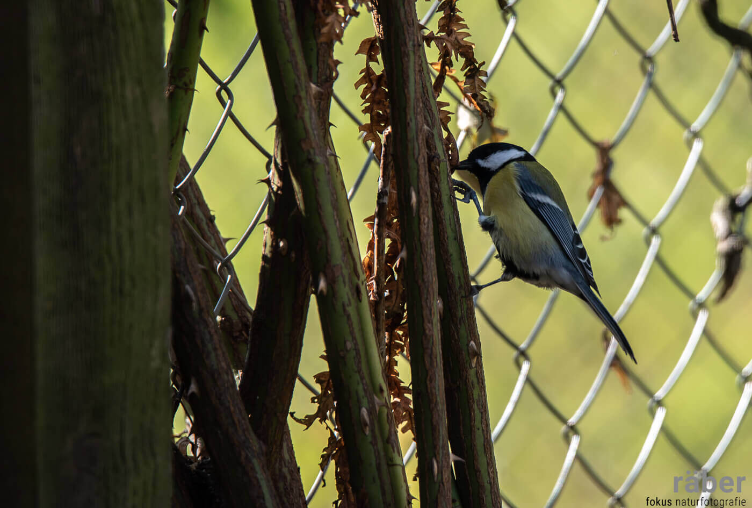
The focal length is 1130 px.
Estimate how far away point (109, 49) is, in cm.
28.3
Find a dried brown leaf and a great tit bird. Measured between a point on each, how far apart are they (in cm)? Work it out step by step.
Dried brown leaf: at (608, 187), depth ≈ 55.5 cm
Great tit bird: at (530, 224), depth ≈ 54.1 cm
Difference across the image ≈ 4.5 cm
Depth difference = 55.5 - 54.1 = 1.4 cm
Distance = sqrt(difference across the image^2 + depth difference^2) = sqrt(4.5^2 + 1.4^2) = 4.7 cm
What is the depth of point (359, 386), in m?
0.329
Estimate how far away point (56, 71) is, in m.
0.280
